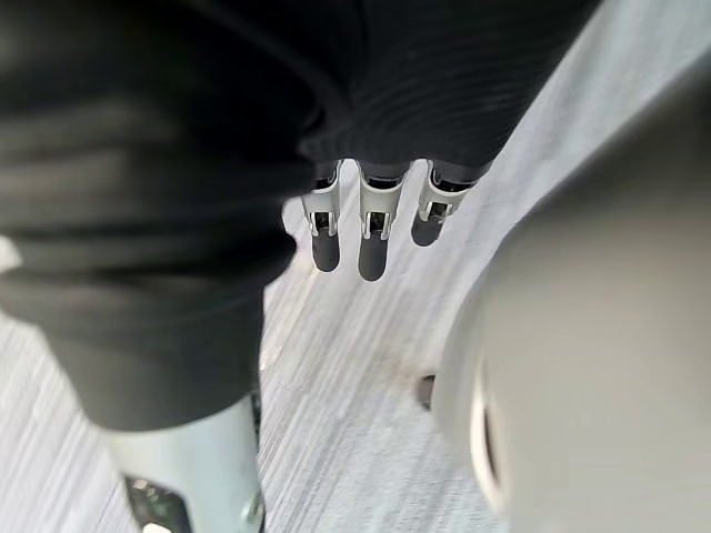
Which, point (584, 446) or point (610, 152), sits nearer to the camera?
point (584, 446)

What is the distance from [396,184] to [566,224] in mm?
73

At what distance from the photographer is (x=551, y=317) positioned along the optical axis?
0.449ft

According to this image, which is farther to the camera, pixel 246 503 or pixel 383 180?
pixel 383 180

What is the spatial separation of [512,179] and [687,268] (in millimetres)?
545

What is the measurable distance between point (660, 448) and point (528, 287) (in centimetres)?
6.9

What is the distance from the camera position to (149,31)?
0.036 metres

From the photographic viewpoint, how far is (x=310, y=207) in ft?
0.430

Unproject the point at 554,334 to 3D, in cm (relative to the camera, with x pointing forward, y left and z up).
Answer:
(13.5, -8.3, -2.2)

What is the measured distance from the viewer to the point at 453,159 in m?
0.085

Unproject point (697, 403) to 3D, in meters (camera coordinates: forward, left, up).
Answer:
(0.099, -0.105, -0.037)

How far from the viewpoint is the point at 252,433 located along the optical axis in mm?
64

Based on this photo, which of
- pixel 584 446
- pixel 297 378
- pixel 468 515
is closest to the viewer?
pixel 584 446

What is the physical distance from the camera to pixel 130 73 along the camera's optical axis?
0.120 ft

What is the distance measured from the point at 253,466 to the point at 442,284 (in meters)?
0.569

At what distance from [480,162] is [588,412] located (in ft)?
0.337

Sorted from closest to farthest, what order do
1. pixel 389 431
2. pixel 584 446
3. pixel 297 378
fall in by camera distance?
1. pixel 584 446
2. pixel 389 431
3. pixel 297 378

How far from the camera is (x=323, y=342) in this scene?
2.255ft

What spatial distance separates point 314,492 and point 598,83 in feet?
2.858

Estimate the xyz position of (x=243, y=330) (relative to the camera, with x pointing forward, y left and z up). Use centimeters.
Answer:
(5.9, 1.8, -0.9)

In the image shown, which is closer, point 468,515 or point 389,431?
point 468,515

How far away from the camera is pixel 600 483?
0.399 ft

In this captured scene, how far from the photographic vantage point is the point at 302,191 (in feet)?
0.204
